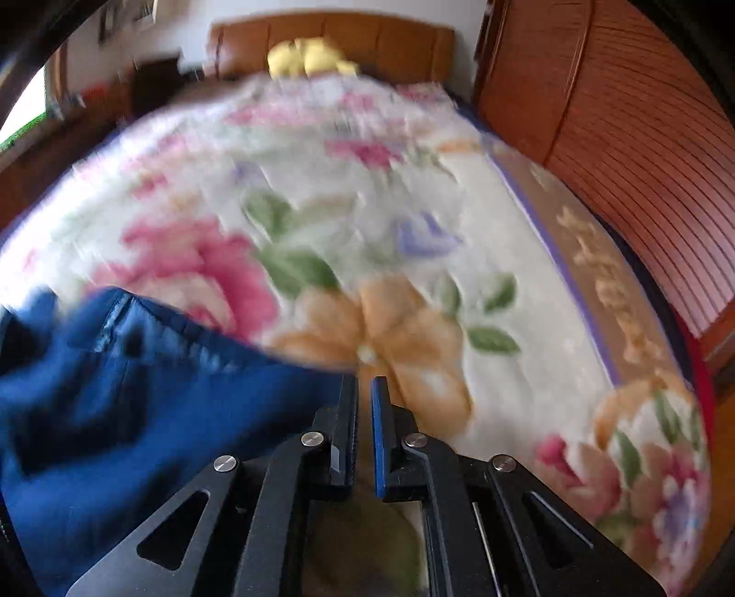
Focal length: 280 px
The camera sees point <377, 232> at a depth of 9 in.
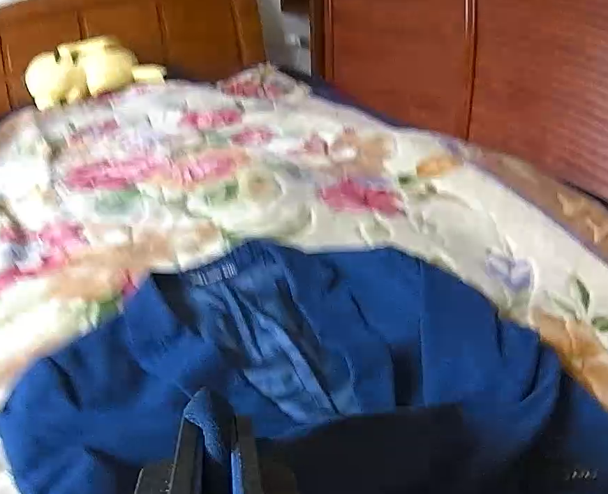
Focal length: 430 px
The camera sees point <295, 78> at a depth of 58 in.
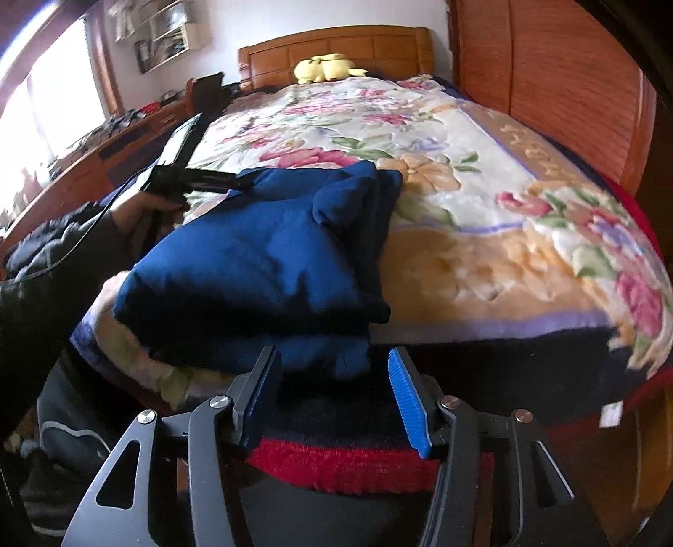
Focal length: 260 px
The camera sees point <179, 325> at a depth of 7 in.
